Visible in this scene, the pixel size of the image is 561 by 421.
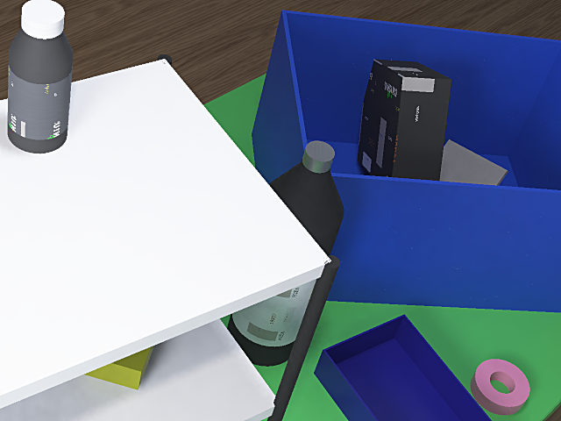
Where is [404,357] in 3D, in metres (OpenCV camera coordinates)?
(0.152, 0.180, 1.288)

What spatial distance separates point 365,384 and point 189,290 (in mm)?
533

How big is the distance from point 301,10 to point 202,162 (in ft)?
6.57

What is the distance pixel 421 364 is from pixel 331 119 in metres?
0.40

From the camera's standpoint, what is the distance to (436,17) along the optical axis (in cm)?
290.3

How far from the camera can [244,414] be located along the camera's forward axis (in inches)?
36.84

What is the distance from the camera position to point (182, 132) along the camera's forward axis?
876 mm

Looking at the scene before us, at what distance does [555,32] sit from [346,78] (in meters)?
1.70

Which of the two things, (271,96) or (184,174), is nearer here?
(184,174)

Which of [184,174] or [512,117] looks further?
[512,117]

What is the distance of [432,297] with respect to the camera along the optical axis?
1.34m

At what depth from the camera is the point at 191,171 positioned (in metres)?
0.85

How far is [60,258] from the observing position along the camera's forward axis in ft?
2.49

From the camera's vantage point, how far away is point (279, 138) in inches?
52.04

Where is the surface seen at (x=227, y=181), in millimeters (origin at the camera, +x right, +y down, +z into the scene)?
(-43, -24, 848)

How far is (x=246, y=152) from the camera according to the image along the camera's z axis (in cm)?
148.8

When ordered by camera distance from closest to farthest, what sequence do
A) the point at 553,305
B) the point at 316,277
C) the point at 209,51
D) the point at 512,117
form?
1. the point at 316,277
2. the point at 553,305
3. the point at 512,117
4. the point at 209,51
